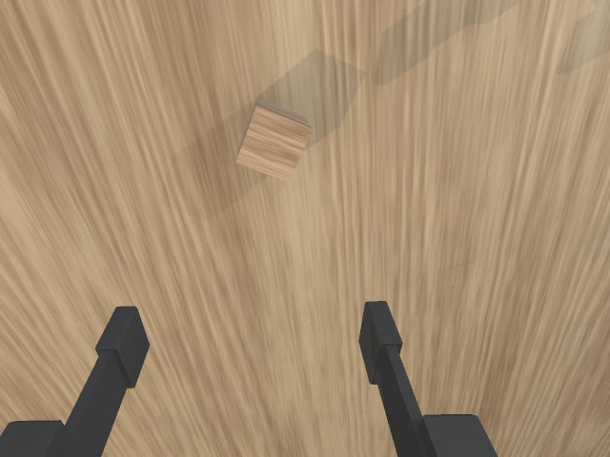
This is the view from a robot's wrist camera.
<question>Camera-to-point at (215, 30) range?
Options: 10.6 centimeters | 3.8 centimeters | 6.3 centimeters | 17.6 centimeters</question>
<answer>17.6 centimeters</answer>
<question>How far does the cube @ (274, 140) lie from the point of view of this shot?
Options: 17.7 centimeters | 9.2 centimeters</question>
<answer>17.7 centimeters</answer>
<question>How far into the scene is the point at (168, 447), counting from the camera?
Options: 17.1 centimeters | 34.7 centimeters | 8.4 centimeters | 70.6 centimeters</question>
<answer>34.7 centimeters</answer>
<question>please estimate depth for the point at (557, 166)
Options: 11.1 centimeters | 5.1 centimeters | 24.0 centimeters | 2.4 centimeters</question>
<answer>24.0 centimeters</answer>
